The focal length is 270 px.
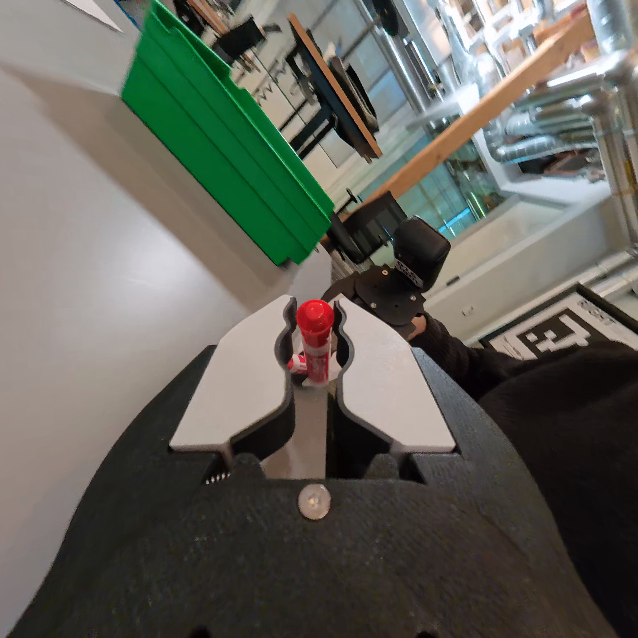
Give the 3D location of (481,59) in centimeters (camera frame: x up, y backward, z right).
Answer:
(288.7, -297.6, 180.8)

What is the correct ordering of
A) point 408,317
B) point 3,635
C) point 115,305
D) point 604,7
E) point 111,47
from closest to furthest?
point 3,635, point 115,305, point 408,317, point 111,47, point 604,7

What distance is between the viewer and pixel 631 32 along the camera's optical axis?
169.9 cm

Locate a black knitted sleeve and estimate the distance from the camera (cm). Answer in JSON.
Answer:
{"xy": [517, 397], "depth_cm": 33.8}

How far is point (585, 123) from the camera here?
7.596ft

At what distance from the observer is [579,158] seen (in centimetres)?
298.9

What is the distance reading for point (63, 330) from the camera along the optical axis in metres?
0.135

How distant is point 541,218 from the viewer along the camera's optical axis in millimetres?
2988

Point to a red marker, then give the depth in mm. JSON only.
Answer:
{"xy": [316, 345], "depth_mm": 143}

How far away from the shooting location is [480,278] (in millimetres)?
2873

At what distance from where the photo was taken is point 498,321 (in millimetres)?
2940

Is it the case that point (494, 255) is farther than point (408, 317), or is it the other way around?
point (494, 255)

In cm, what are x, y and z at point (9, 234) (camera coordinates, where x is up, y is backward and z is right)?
(4.5, -14.1, -16.3)

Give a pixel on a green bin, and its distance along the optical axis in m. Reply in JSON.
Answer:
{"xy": [224, 138], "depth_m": 0.316}

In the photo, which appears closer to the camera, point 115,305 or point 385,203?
point 115,305

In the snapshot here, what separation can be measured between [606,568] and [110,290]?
39.4cm

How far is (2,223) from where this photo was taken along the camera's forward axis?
141mm

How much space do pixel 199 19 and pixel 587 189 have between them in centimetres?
397.6

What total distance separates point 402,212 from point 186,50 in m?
2.598

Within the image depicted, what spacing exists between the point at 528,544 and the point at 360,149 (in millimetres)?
2117
